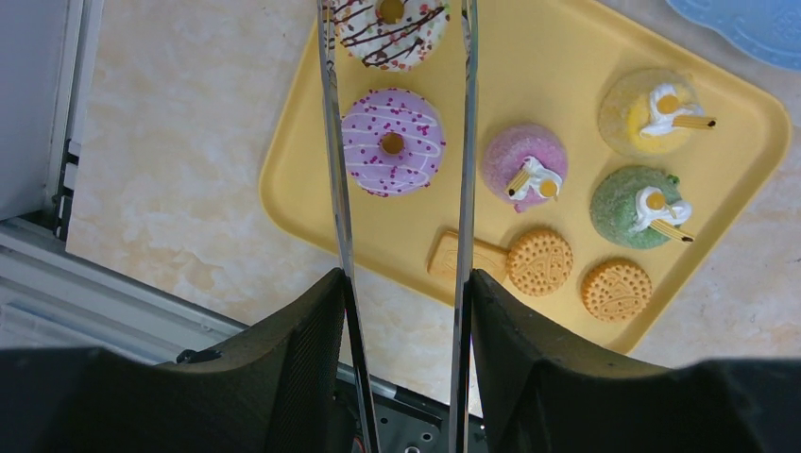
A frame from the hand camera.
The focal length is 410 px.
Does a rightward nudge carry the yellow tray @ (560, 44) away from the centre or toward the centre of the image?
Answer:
Away from the centre.
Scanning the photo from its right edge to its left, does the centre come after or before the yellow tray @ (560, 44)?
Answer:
After.
